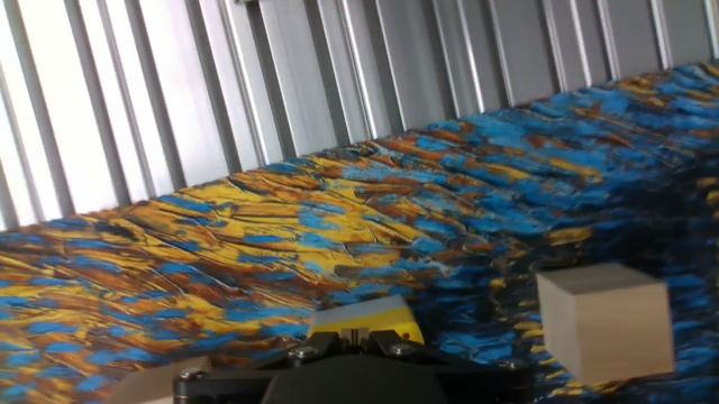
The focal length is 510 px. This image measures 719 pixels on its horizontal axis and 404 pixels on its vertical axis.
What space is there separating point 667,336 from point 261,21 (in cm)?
33.7

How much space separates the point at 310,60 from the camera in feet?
1.175

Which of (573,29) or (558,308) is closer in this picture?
(558,308)

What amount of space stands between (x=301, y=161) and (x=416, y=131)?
0.084 metres

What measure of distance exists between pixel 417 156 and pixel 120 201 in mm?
212

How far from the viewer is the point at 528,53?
1.195 ft

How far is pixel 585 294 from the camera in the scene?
316mm

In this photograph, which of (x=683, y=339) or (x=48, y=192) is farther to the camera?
(x=683, y=339)

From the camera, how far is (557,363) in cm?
37.8

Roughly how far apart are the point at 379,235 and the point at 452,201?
0.058 meters

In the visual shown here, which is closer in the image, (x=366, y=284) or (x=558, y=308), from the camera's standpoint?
(x=558, y=308)

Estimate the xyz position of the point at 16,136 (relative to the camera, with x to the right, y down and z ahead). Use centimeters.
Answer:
(-24.0, -4.2, 35.3)

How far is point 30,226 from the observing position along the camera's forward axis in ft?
1.165

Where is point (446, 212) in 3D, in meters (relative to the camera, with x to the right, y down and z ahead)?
(0.060, 0.011, 0.367)

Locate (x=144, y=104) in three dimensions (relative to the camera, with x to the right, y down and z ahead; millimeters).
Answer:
(-152, -65, 355)

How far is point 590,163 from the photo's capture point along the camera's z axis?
0.369m

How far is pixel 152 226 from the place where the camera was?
0.359m

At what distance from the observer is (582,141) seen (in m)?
0.367

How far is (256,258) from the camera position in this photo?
363 mm

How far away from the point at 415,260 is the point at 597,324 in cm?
12.4

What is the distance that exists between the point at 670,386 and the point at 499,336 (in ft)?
0.451
